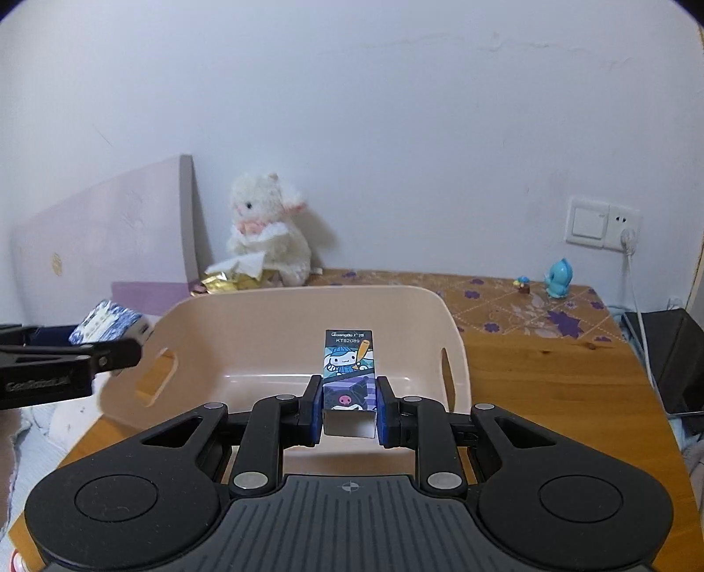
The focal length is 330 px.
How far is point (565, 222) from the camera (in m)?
0.494
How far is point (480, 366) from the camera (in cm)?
38.4
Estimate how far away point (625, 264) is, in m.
0.481
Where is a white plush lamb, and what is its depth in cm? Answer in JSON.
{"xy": [262, 205], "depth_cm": 53.7}
